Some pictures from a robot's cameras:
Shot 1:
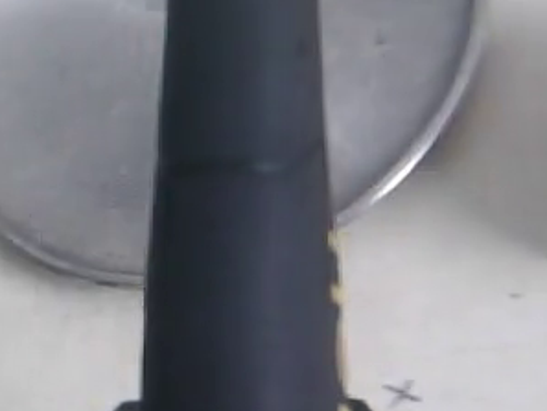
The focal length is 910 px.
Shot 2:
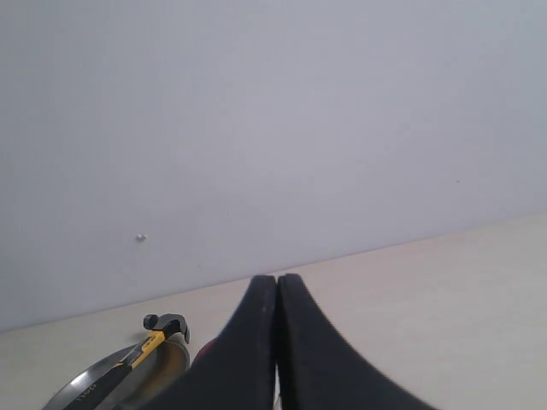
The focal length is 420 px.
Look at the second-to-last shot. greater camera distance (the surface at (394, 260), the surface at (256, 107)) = surface at (394, 260)
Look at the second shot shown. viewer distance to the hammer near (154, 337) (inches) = 23.7
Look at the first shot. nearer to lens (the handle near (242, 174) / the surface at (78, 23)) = handle near (242, 174)
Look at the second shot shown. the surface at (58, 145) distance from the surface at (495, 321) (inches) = 27.2
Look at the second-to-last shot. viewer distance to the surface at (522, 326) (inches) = 10.6
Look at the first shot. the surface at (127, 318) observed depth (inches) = 12.1
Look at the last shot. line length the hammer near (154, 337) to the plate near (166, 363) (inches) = 1.8
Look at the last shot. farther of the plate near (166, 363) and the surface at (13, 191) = surface at (13, 191)
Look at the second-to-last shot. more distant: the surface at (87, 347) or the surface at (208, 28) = surface at (87, 347)
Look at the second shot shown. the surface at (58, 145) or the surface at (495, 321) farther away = surface at (58, 145)
